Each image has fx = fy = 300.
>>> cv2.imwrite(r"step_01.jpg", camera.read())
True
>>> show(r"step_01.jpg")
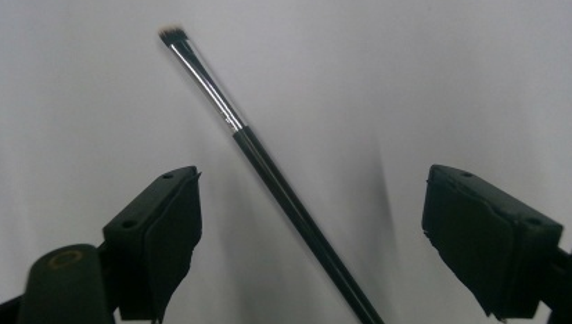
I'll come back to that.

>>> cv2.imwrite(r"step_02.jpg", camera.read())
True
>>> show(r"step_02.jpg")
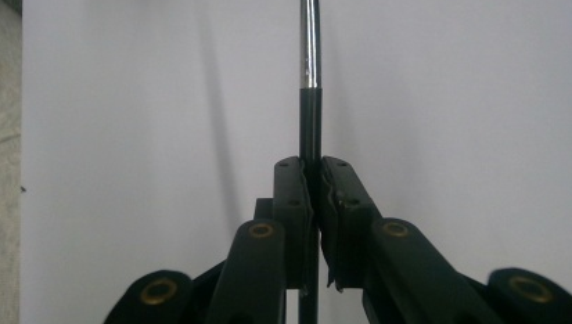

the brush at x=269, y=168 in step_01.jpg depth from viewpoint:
0.115 m
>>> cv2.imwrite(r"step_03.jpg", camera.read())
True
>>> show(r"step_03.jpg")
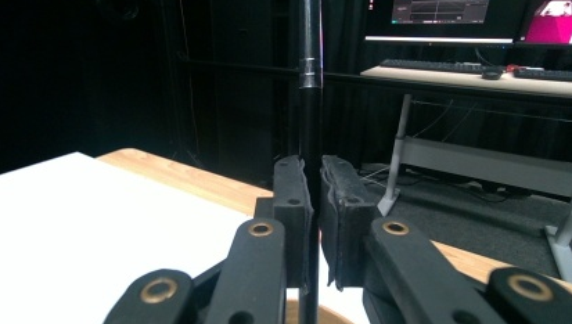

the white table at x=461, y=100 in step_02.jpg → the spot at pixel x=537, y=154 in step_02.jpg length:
0.060 m
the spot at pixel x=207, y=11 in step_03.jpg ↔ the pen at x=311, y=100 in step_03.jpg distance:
1.300 m
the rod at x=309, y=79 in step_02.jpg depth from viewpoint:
0.085 m
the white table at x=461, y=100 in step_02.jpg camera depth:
0.200 m
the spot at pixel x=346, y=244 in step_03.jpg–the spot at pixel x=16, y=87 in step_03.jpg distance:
1.276 m
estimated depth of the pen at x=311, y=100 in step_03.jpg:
0.095 m
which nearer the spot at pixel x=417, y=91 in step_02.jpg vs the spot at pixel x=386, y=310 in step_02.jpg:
the spot at pixel x=386, y=310 in step_02.jpg
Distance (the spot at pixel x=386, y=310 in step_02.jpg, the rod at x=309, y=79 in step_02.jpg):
0.061 m
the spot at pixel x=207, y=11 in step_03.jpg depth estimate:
1.208 m
